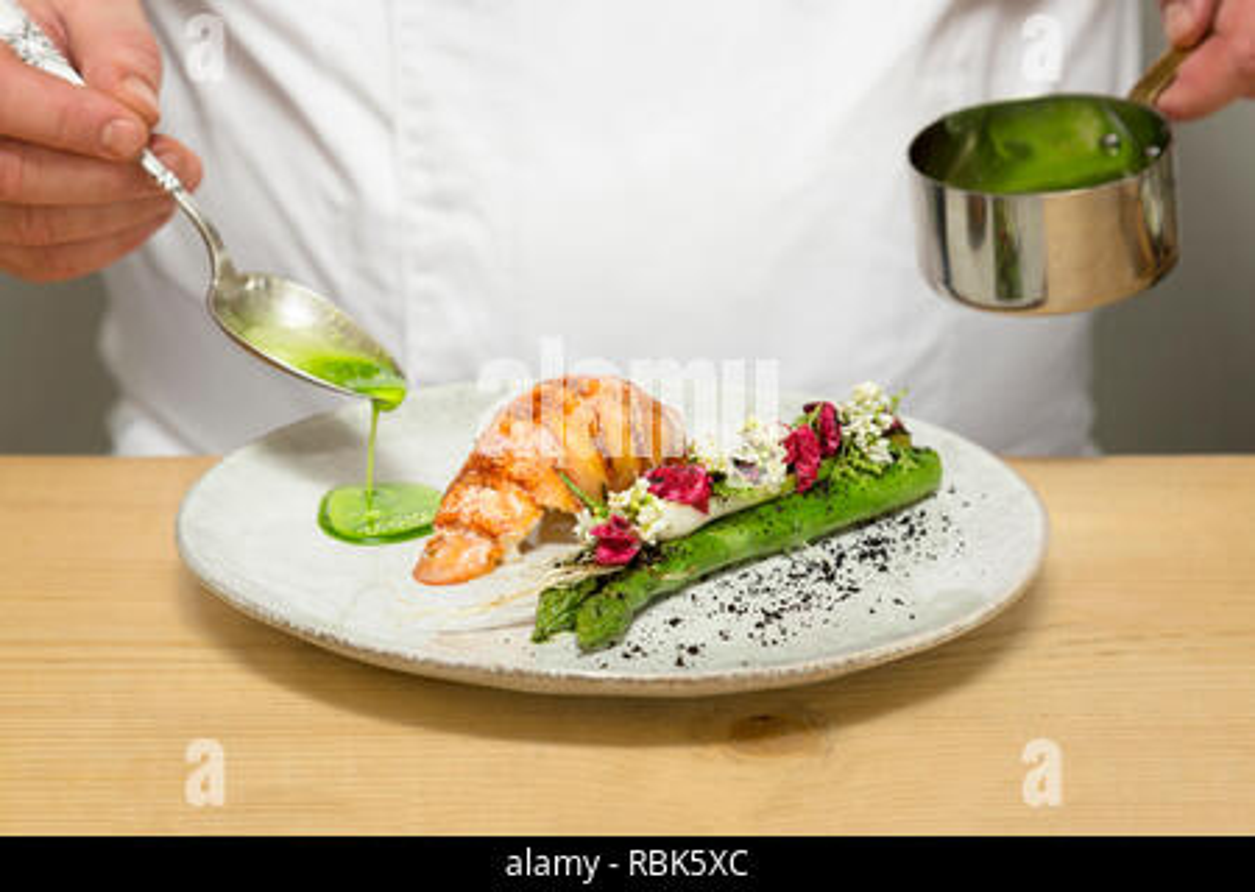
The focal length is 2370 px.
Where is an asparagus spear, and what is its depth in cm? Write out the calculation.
Pixel: (737, 544)
Edges: (539, 628), (938, 461)
Size in pixels = √((938 - 539)² + (628 - 461)²) = 433 px
Physical size ≈ 14.1 cm
Distance = focal length × physical size / size in pixels = 2370 × 14.1 / 433 = 77.2 cm
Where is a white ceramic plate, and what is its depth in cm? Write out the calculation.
Pixel: (673, 636)
Edges: (179, 544), (1016, 595)
Size in pixels = √((1016 - 179)² + (595 - 544)²) = 839 px
Physical size ≈ 26.5 cm
Distance = focal length × physical size / size in pixels = 2370 × 26.5 / 839 = 74.9 cm
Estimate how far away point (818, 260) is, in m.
0.928
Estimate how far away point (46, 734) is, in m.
0.704
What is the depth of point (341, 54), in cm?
88.7
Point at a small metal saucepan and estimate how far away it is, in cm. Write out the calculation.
Pixel: (1050, 199)
Edges: (918, 238), (1172, 163)
Size in pixels = √((1172 - 918)² + (238 - 163)²) = 265 px
Physical size ≈ 8.8 cm
Distance = focal length × physical size / size in pixels = 2370 × 8.8 / 265 = 78.7 cm
